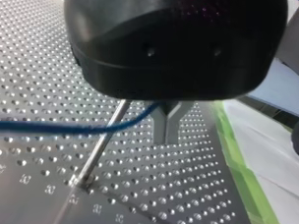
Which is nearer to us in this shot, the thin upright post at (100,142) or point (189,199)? The thin upright post at (100,142), it seems.
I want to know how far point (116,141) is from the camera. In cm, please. Depth: 33.6 cm.
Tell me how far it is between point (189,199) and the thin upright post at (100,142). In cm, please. 12.9 cm or so.
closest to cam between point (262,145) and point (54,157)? Looks like point (54,157).
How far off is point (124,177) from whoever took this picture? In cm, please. Roughly 28.8 cm from the viewpoint.
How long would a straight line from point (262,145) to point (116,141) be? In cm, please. Approximately 40.0 cm.
